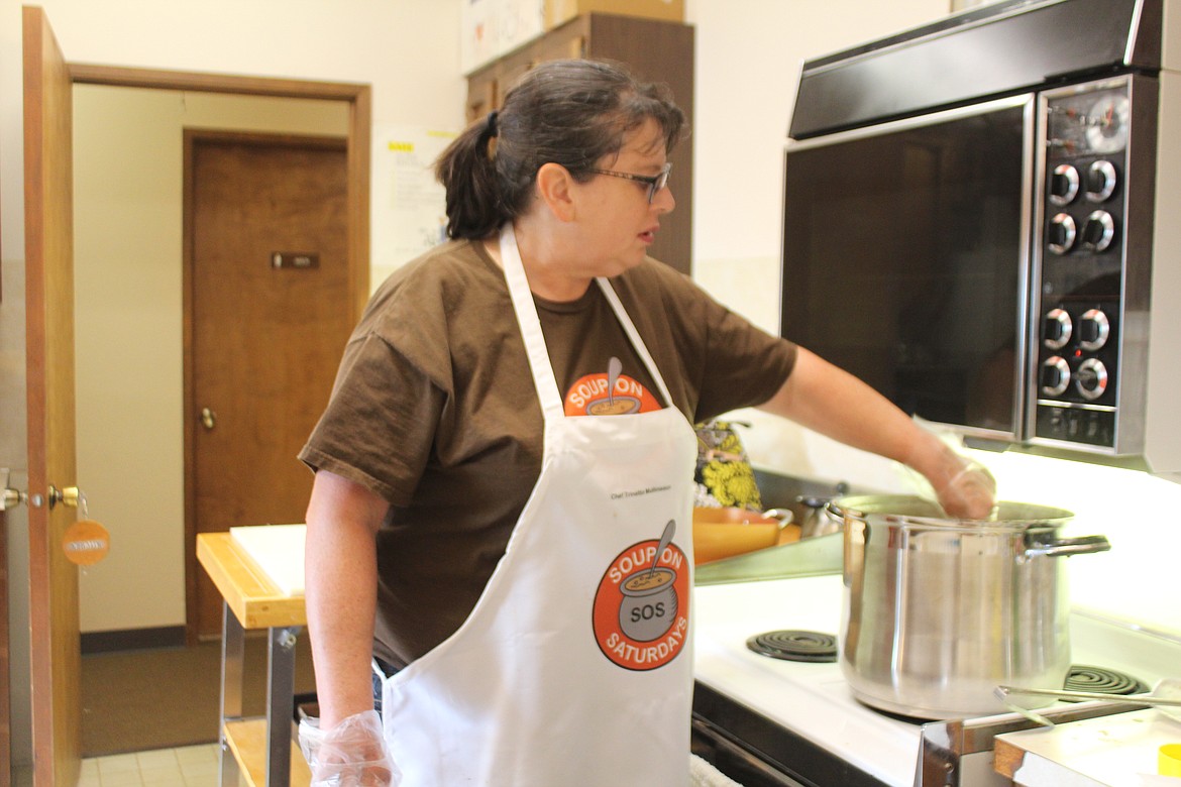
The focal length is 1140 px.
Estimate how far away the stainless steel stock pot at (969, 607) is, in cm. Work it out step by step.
Endpoints: (843, 548), (1109, 548)
Real size ~ 28.8 cm
Size in pixels = 1109 - 843 = 266 px
Distance = focal length * real size / size in pixels = 1140 * 28.8 / 266 = 123.4 cm
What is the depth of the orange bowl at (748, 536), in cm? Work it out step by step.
Endpoints: (692, 519), (792, 519)
Real size ~ 17.8 cm
Size in pixels = 792 - 692 = 100 px
Distance = focal length * real size / size in pixels = 1140 * 17.8 / 100 = 202.9 cm
